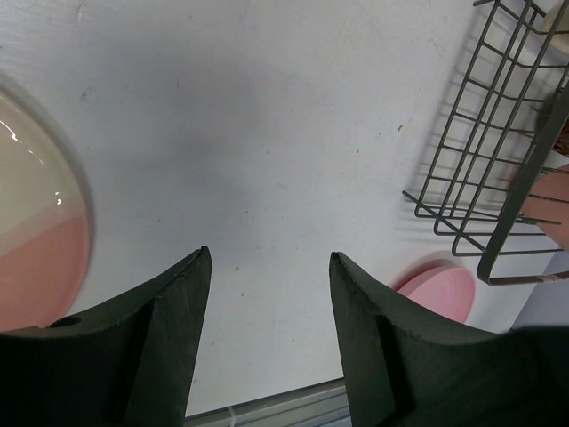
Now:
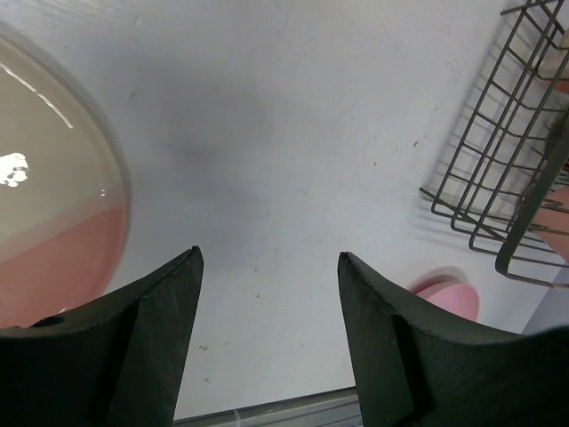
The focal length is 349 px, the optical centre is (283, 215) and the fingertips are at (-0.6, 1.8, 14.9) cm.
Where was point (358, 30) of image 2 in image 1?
[329, 10]
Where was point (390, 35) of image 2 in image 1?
[364, 14]
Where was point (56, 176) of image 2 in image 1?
[7, 188]
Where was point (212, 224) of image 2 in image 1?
[186, 225]
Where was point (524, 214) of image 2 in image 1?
[507, 209]
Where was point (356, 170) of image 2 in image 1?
[337, 159]
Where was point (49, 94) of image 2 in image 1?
out of view
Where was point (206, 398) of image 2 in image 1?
[197, 397]
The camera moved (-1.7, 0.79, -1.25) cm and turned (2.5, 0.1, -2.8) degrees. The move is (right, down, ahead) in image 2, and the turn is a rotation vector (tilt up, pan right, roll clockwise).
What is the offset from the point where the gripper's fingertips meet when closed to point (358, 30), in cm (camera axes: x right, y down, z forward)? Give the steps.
Match in image 1: (329, 10)
Lens distortion: small
With the camera's turn undone = (329, 10) rotated by (-2.5, -0.1, 2.8) degrees = (337, 32)
Parallax in x = 337 - 358 = -21 px
Pixels from centre = 337 - 283 = 54 px
Depth = (focal length · move right - pixels from centre · move ahead) / parallax = (349 · (-1.7) - 54 · (-1.25)) / (-21) = (-593.3 - (-67.5)) / (-21) = -525.8 / (-21) = 25.0 cm
Right of the camera ≈ 5.5 cm
Down from the camera ≈ -13.4 cm
From the fingertips = (right, down, depth) - fingertips = (5.5, -13.4, 25.0) - (-0.6, 1.8, 14.9) = (6.1, -15.2, 10.1) cm
Would closing now pinch that exact spot? no
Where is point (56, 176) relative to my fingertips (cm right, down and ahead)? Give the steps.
Match in image 1: (7, 188)
Lens distortion: small
With the camera's turn undone = (7, 188) rotated by (-2.5, -0.1, 2.8) degrees = (8, 190)
Parallax in x = 8 - 56 = -48 px
Pixels from centre = 8 - 283 = -275 px
Depth = (focal length · move right - pixels from centre · move ahead) / parallax = (349 · (-1.7) - (-275) · (-1.25)) / (-48) = (-593.3 - 343.75) / (-48) = -937.05 / (-48) = 19.5 cm
Right of the camera = (x - centre x) · depth / focal length = (56 - 283) · 19.5 / 349 = -12.7 cm
Down from the camera = (y - centre y) · depth / focal length = (176 - 215) · 19.5 / 349 = -2.2 cm
From the fingertips = (right, down, depth) - fingertips = (-12.7, -2.2, 19.5) - (-0.6, 1.8, 14.9) = (-12.1, -4.0, 4.6) cm
Would closing now pinch that exact spot? no
